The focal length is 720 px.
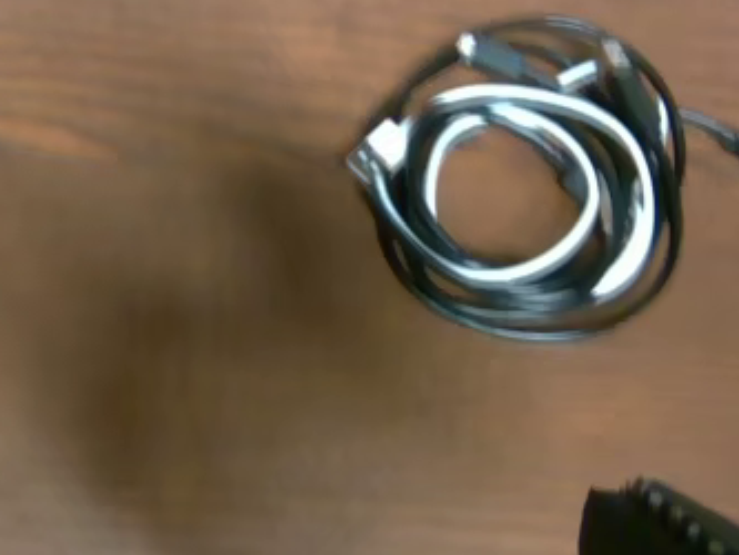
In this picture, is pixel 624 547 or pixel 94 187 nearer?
pixel 624 547

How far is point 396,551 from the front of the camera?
25.1 cm

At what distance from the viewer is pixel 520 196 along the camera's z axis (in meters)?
0.309

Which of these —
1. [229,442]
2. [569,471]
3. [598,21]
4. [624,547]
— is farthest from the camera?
[598,21]

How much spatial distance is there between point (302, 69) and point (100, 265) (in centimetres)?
12.1

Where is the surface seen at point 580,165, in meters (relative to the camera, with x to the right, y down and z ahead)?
(0.080, -0.044, 0.294)

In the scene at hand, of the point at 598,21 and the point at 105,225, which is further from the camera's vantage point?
the point at 598,21

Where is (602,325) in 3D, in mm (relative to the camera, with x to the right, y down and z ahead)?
(89, 18, 295)

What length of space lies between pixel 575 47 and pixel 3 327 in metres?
0.273

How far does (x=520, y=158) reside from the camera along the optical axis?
0.315 metres

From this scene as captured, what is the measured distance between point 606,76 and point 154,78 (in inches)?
7.37

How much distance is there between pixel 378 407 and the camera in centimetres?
26.7

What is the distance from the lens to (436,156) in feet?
0.960

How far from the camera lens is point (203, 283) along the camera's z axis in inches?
10.61

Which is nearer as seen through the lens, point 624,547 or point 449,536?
point 624,547

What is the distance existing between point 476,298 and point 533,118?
78mm

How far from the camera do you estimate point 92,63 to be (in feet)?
0.960

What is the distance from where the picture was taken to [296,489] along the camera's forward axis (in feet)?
0.825

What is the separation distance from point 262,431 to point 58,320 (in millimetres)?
86

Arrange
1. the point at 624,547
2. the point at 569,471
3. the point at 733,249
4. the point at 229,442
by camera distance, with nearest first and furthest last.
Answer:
the point at 624,547 < the point at 229,442 < the point at 569,471 < the point at 733,249

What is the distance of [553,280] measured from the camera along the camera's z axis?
27.7 centimetres

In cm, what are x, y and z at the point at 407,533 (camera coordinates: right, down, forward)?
(1.2, 8.8, 25.4)

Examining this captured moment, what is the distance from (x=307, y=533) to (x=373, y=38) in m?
0.209
